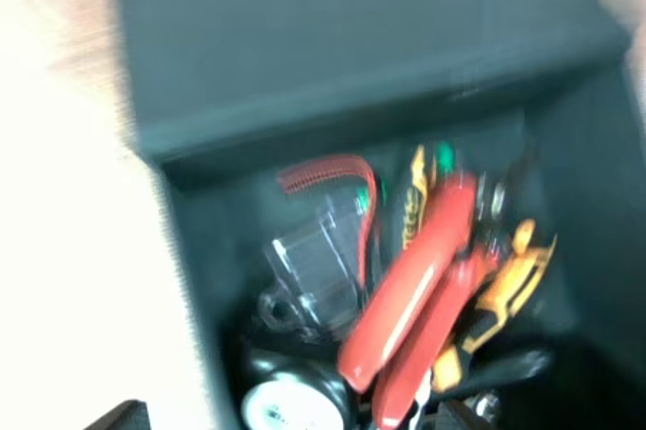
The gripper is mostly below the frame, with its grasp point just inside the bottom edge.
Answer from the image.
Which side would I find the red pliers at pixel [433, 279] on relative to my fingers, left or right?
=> right
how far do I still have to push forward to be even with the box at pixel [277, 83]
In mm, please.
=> 111
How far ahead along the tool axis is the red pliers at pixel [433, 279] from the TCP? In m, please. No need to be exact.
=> 0.08
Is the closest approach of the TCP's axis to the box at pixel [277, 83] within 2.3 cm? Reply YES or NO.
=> NO
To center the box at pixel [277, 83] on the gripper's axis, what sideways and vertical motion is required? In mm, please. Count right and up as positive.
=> [-6, 55]
